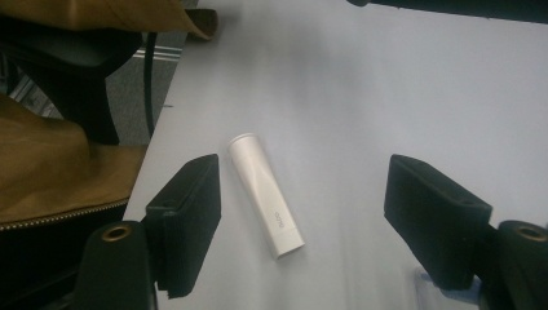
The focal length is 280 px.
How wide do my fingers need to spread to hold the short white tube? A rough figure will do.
2 centimetres
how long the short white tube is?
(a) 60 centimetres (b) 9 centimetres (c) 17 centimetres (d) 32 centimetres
b
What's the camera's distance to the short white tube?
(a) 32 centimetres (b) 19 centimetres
b
